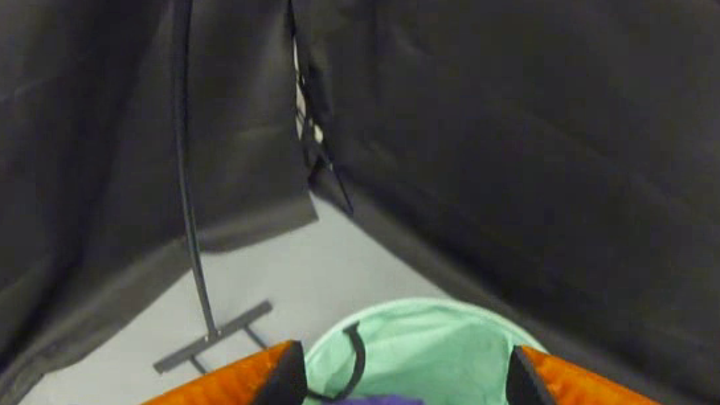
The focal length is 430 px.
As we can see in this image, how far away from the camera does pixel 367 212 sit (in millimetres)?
1148

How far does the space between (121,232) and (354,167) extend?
605mm

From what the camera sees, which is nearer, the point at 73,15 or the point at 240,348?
the point at 73,15

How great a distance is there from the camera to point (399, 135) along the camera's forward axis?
3.099ft

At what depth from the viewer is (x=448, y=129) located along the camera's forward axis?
33.65 inches

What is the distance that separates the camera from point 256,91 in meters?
0.894

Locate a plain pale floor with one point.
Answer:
[311, 278]

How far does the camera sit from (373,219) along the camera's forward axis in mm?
1137

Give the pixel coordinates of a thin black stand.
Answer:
[185,93]

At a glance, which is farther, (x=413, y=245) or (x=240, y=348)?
(x=413, y=245)

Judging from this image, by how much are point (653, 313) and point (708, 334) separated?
0.175 metres

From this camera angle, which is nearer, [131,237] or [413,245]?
[131,237]

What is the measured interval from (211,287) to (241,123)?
0.444m

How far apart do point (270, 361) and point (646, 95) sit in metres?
0.711

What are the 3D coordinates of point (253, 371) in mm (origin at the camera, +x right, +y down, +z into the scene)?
(-40, 69, 138)

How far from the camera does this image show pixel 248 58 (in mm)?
837

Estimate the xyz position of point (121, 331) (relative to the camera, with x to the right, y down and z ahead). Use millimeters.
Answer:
(-566, 344, 836)

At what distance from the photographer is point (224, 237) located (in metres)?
1.018

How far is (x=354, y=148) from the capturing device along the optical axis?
1.057 metres
